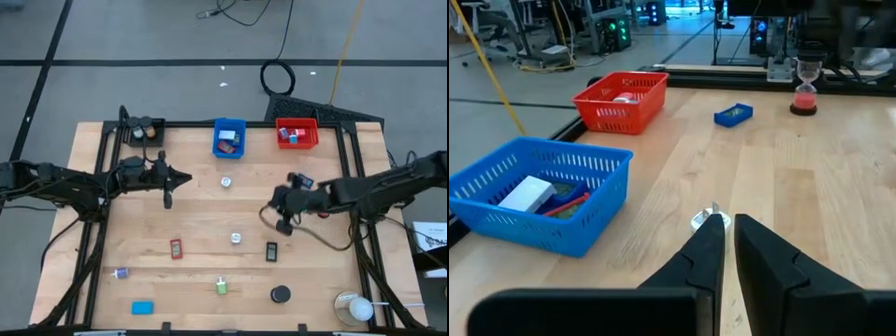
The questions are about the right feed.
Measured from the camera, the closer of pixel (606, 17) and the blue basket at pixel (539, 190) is the blue basket at pixel (539, 190).
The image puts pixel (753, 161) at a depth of 0.389 m.
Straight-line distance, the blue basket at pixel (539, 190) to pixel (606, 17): 4.386 m.
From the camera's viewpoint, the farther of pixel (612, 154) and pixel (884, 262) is pixel (612, 154).
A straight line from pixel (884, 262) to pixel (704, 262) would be 0.253 m long.
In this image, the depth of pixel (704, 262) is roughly 0.068 m.
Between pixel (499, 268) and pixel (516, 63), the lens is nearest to pixel (499, 268).
